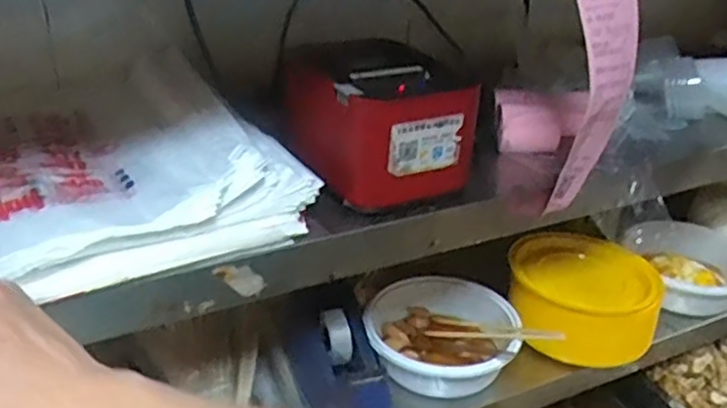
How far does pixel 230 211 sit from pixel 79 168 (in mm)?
137

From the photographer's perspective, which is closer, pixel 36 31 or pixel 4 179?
pixel 4 179

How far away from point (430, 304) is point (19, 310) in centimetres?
57.6

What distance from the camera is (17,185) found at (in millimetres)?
515

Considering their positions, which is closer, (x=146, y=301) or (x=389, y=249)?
(x=146, y=301)

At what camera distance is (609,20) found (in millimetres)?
548

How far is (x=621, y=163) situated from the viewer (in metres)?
0.68

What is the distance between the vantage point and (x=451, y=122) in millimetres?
563

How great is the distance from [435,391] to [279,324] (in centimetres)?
19.0

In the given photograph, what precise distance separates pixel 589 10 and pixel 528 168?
6.50 inches

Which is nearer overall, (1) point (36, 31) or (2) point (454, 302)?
(1) point (36, 31)

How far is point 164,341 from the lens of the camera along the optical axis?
2.488 ft

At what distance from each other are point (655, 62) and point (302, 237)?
540mm

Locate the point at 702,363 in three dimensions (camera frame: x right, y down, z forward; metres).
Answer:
(0.462, 0.218, 0.950)

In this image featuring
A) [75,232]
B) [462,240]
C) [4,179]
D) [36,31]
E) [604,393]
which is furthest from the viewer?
[604,393]

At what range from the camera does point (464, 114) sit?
565 millimetres

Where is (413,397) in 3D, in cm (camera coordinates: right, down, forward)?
(5.3, 20.5, 73.8)

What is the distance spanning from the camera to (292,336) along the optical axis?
2.578ft

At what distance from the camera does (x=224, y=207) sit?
508 mm

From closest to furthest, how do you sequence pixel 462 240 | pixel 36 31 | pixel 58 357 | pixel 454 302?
pixel 58 357 < pixel 462 240 < pixel 36 31 < pixel 454 302

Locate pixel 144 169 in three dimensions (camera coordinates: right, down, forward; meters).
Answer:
(-0.171, -0.027, 0.544)

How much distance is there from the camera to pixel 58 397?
11.92 inches

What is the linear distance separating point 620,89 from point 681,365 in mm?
545
